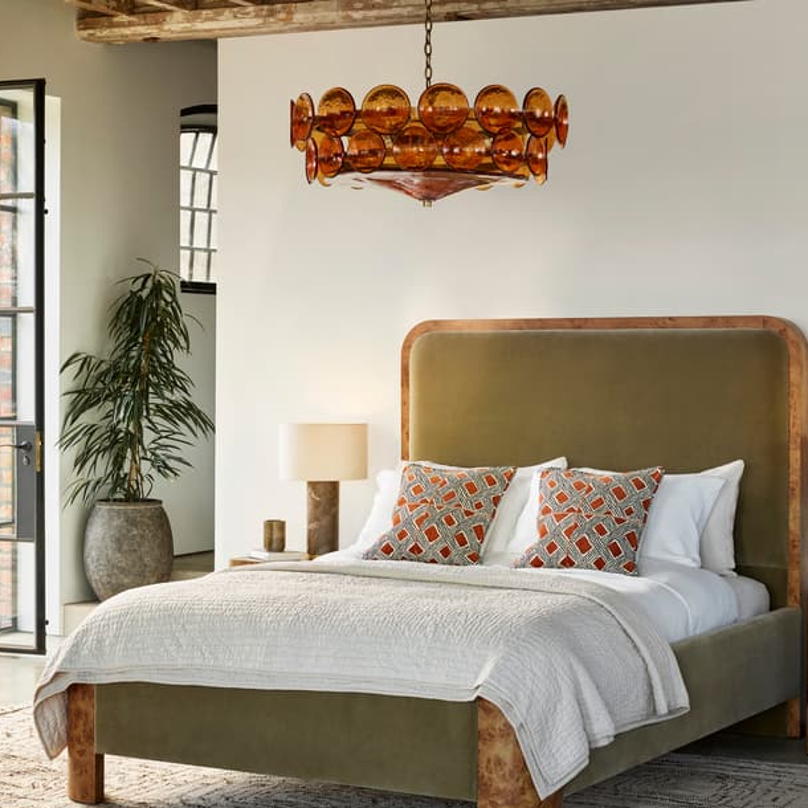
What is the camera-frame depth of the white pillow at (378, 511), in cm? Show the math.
Edge pixels: (393, 469), (365, 552)
Actual size across the view ≈ 33.9 cm
Size in the image = sqrt((393 - 365)^2 + (552 - 469)^2) = 88 px
Focal length ≈ 1590 px
Depth = focal length * actual size / size in the image = 1590 * 33.9 / 88 = 612.5 cm
